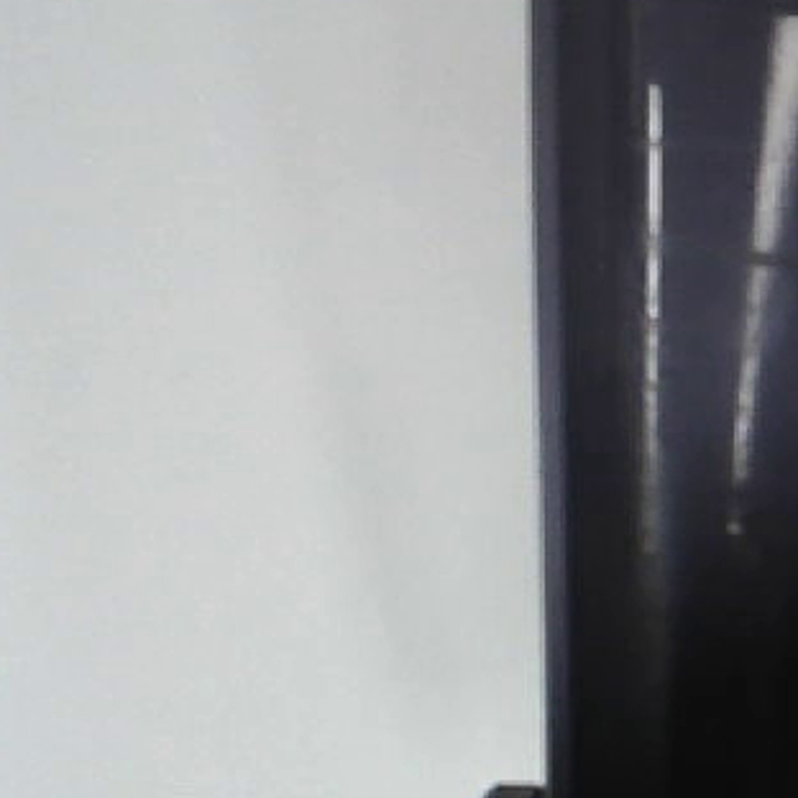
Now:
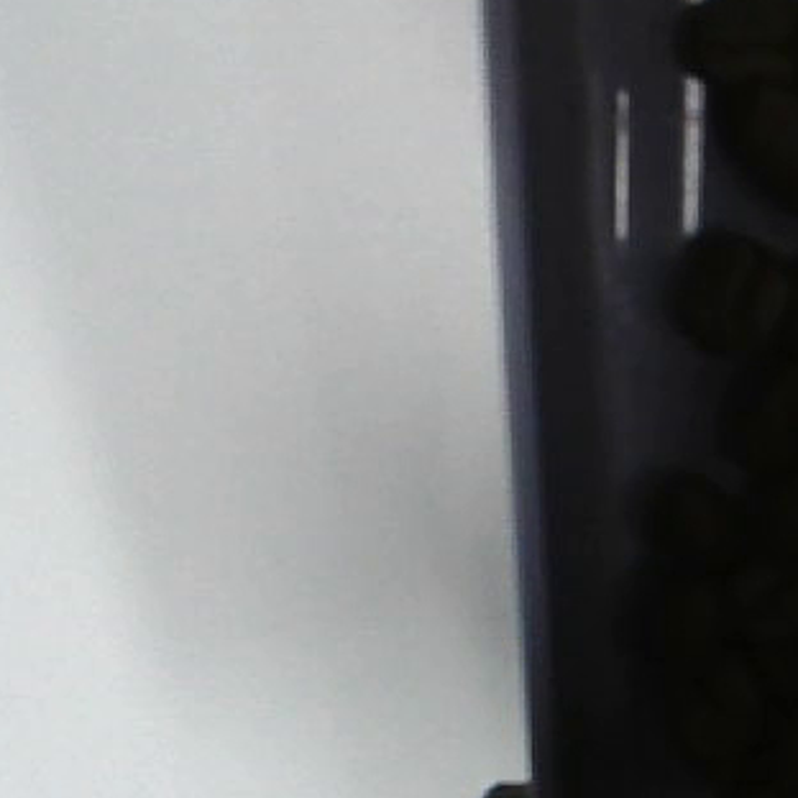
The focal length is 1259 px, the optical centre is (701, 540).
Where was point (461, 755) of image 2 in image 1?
out of view
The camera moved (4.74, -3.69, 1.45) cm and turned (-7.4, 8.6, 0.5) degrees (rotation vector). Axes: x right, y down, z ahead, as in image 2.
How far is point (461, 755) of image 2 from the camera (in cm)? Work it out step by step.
Same point in image 1: out of view, so can't triangulate
Estimated depth ≈ 17.8 cm
